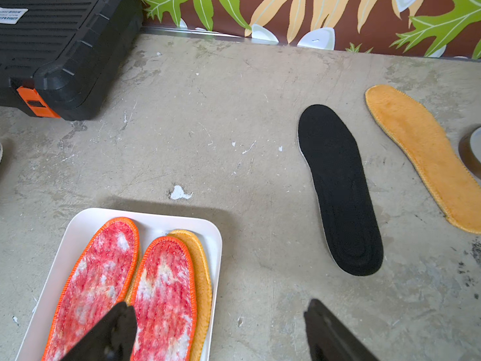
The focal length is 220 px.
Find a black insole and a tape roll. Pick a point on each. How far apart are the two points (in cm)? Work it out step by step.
Black insole: at (328, 146), depth ≈ 32.3 cm
Tape roll: at (466, 153), depth ≈ 30.1 cm
Gap in the image plane ≈ 17.9 cm
Depth gap = 32.3 - 30.1 = 2.2 cm
Straight-line distance = √(gap in the image plane² + depth gap²) = √(17.9² + 2.2²) = 18.0 cm
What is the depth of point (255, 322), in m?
0.246
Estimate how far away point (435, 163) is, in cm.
29.9
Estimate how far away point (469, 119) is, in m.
0.334
